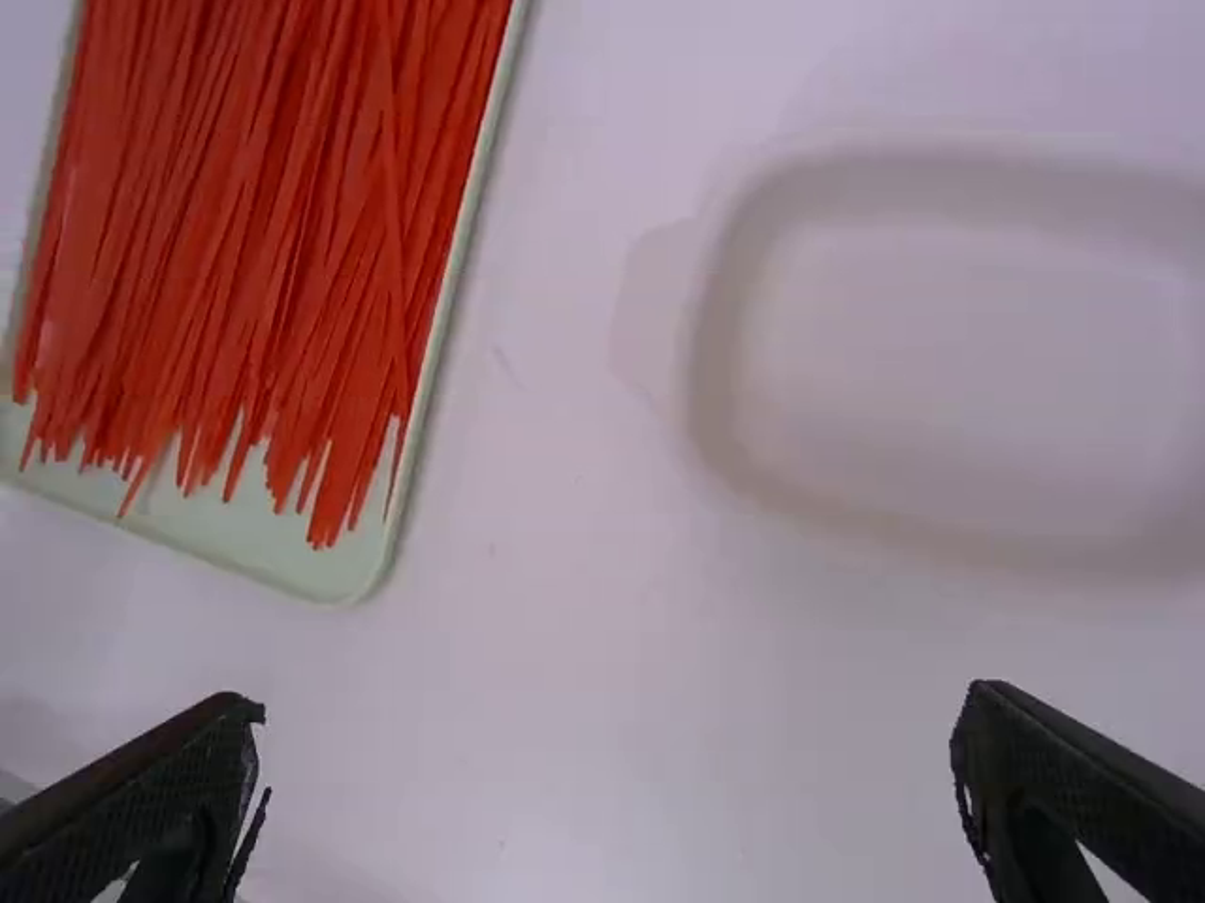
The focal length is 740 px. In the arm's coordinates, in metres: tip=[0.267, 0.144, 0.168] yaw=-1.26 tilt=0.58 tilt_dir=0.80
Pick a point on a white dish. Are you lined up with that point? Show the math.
White dish: at (944, 356)
Going straight down, the gripper lands at: (766, 574)
Gap right in the picture ≈ 0.066 m
Gap up in the picture ≈ 0.082 m
Picture right, in the arm's axes = (cos(yaw), sin(yaw)) = (cos(-1.26), sin(-1.26)) = (0.306, -0.952)
Picture up, in the arm's axes = (-sin(yaw), cos(yaw)) = (0.952, 0.306)
Move = gap right × picture right + gap up × picture up = 0.066 × (0.306, -0.952) + 0.082 × (0.952, 0.306) = (0.098, -0.038) m
Goal = tip + move = (0.267, 0.144) + (0.098, -0.038) = (0.365, 0.106) m
Length of the move = √(0.098² + (-0.038)²) = 0.105 m
Lined up (within 0.02 m)? 0.105 ≥ 0.02, so no
